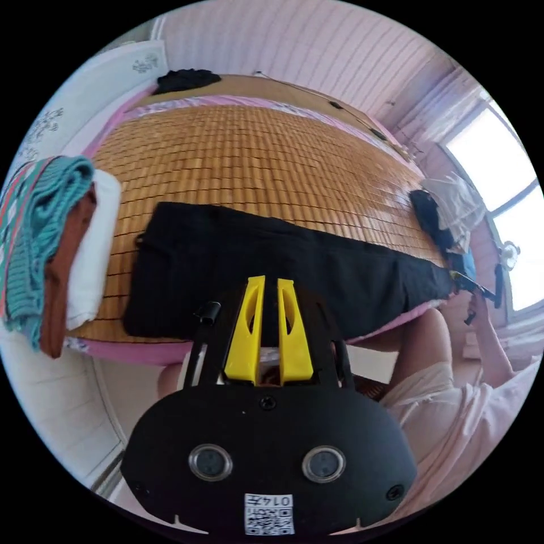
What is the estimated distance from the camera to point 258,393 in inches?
1.92

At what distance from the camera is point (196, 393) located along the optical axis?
0.047 m

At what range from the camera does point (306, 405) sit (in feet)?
0.147

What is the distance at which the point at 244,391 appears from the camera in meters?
0.049

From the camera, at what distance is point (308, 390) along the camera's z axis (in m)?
0.049

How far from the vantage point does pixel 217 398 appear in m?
0.046
